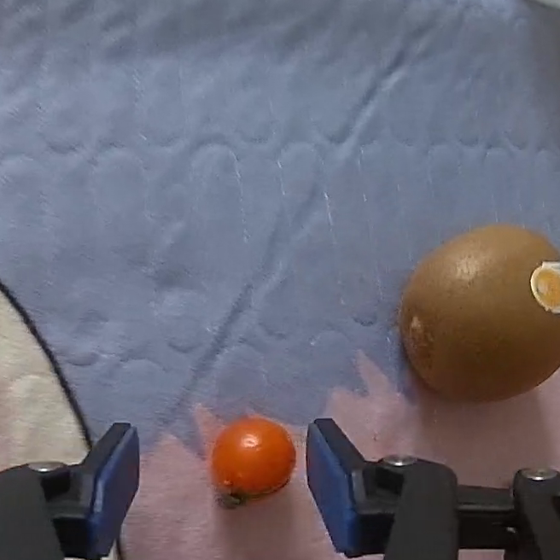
### Compared with the kiwi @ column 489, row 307, which side edge of the frame is the small orange @ column 253, row 462 closer to, left or right?
A) left
B) right
A

### In a mirrored, selfie-style preview of this shot, which way from the small orange @ column 253, row 462 is the kiwi: left or right?
A) left
B) right
A

### Turn the image a quarter turn counterclockwise. Which of the kiwi or the small orange @ column 253, row 462 would then be further left?
A) the small orange
B) the kiwi
B

### If you wanted to hide one of these under the other, which would go on top, the small orange @ column 253, row 462 or the kiwi?
A) the small orange
B) the kiwi
B

### Would you advise leaving a bigger empty area for the small orange @ column 253, row 462 than for the kiwi on a desk?
A) yes
B) no
B

